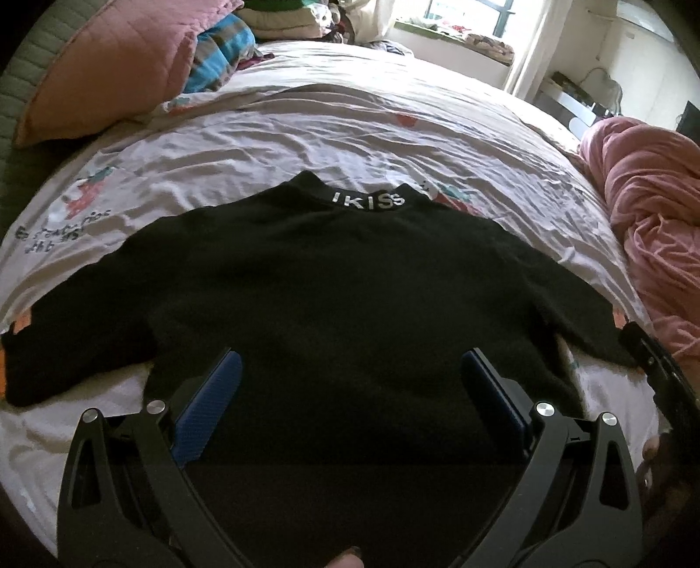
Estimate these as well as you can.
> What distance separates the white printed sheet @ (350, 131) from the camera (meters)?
I'd estimate 0.409 meters.
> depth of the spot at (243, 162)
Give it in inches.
Looks like 12.8 inches.
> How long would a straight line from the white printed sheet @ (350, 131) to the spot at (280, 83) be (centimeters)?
The distance is about 34.2 centimeters.
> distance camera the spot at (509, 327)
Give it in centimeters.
Its depth is about 24.3 centimeters.
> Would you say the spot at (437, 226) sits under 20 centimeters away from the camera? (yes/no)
no
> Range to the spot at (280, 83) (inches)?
The spot at (280, 83) sits about 21.5 inches away.
